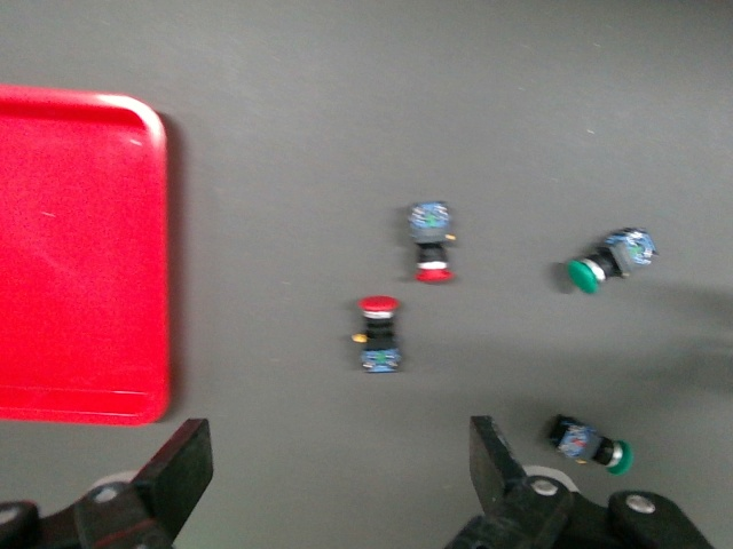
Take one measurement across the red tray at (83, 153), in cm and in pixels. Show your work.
Physical size ≈ 33.8 cm
Edge pixels: (84, 92), (84, 422)
Apparent size = 422 - 92 = 330 px
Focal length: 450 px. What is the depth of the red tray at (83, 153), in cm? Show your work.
Distance from the camera = focal length * physical size / apparent size = 450 * 33.8 / 330 = 46.1 cm
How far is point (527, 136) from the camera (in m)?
0.450
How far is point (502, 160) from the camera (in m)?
0.454
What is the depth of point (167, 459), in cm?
12.2
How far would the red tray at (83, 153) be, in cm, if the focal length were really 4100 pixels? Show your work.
Distance from the camera = focal length * physical size / apparent size = 4100 * 33.8 / 330 = 419.9 cm
